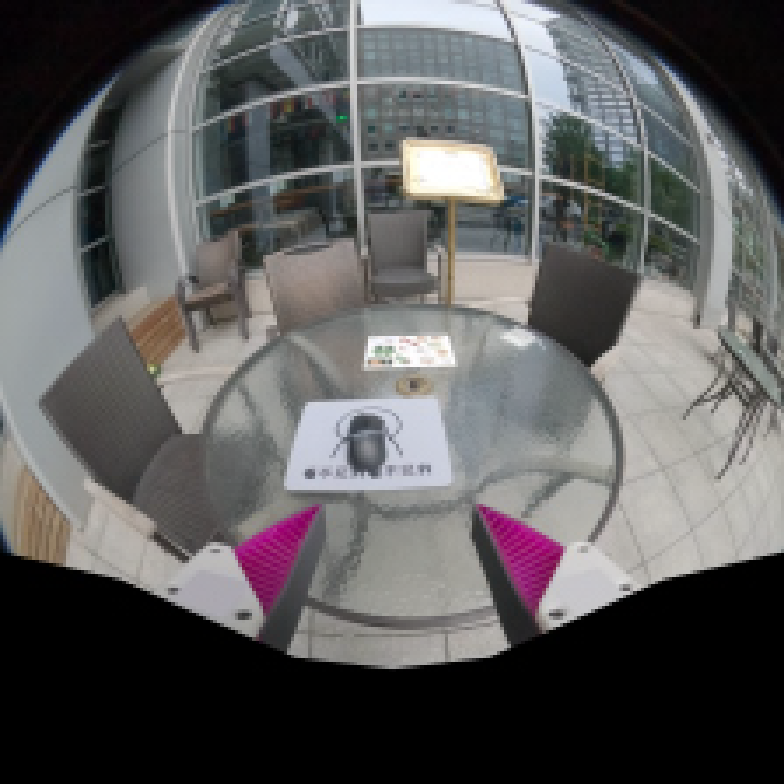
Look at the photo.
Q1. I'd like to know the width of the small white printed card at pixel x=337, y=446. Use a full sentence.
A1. The small white printed card at pixel x=337, y=446 has a width of 0.263 metres.

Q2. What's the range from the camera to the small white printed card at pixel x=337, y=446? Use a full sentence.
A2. The small white printed card at pixel x=337, y=446 has a depth from the camera of 0.519 metres.

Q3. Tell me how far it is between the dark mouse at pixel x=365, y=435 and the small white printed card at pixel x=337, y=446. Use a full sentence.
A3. The distance of the dark mouse at pixel x=365, y=435 from the small white printed card at pixel x=337, y=446 is about 0.067 metres.

